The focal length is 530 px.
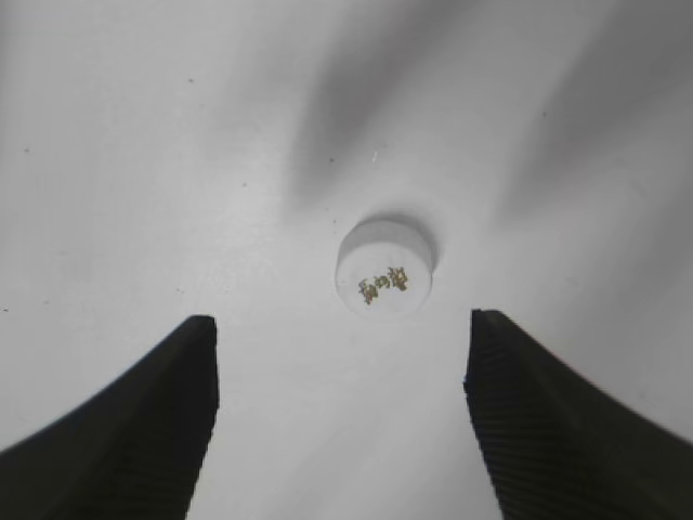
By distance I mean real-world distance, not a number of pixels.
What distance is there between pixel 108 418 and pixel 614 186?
12.3 centimetres

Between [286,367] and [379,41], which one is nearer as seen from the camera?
[379,41]

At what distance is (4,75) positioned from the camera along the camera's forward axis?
0.469 feet

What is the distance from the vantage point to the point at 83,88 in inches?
5.59

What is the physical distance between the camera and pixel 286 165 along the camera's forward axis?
145 millimetres

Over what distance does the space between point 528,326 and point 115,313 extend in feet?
0.441

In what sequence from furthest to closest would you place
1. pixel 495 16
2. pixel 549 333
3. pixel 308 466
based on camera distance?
pixel 308 466 → pixel 549 333 → pixel 495 16

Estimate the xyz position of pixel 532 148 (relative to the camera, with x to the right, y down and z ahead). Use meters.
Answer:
(0.046, -0.023, 0.134)

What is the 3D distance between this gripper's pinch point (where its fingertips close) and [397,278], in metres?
0.032

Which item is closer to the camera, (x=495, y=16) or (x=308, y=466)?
(x=495, y=16)

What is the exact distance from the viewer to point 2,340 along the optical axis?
0.195 metres

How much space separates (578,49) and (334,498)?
18.2cm

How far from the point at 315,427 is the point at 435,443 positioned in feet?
0.142

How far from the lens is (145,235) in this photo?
164mm

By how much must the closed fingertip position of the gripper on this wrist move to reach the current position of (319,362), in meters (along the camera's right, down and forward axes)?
(-0.009, 0.016, 0.058)

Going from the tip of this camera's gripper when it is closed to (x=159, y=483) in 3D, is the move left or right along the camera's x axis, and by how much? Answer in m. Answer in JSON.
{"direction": "left", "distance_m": 0.029}

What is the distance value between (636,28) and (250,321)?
0.436ft

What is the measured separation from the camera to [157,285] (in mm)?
173

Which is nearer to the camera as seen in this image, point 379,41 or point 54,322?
point 379,41

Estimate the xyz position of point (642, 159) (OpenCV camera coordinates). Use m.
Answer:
(0.071, -0.020, 0.130)

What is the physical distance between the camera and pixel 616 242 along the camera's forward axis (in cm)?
14.2

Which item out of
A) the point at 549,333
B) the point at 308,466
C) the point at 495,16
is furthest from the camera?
the point at 308,466

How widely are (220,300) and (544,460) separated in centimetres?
11.7

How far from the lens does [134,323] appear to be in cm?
18.2

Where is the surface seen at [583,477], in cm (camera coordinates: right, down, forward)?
(3.0, 3.0, 6.8)

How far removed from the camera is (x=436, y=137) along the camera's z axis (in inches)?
5.34

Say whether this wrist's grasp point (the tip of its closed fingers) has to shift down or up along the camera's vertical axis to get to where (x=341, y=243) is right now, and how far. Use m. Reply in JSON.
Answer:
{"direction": "up", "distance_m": 0.025}
